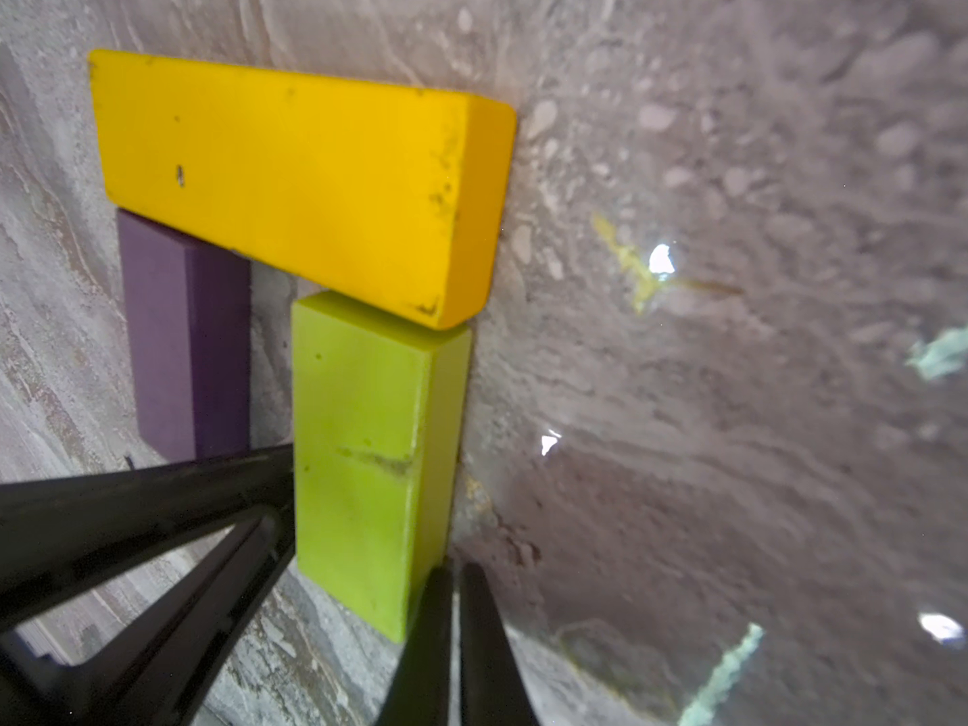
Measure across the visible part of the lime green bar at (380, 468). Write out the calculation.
Actual size ≈ 3.2 cm
Edges: (295, 458), (453, 477)
Apparent size = √((453 − 295)² + (477 − 458)²) = 159 px
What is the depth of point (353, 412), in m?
0.079
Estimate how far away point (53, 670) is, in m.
0.092
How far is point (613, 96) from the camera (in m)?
0.060
